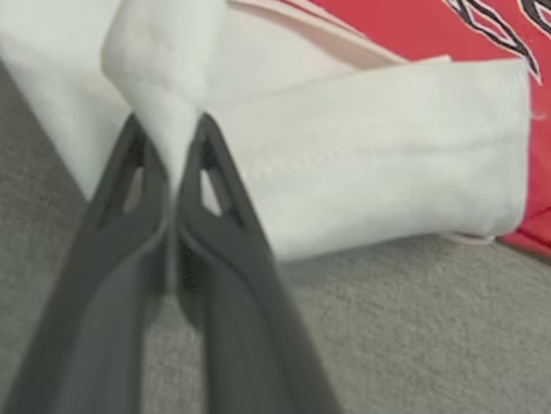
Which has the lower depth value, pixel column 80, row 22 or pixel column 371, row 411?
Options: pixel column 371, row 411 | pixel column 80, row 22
pixel column 80, row 22
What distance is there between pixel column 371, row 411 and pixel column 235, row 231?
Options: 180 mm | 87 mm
87 mm
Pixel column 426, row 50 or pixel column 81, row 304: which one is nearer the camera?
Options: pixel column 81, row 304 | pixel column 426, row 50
pixel column 81, row 304
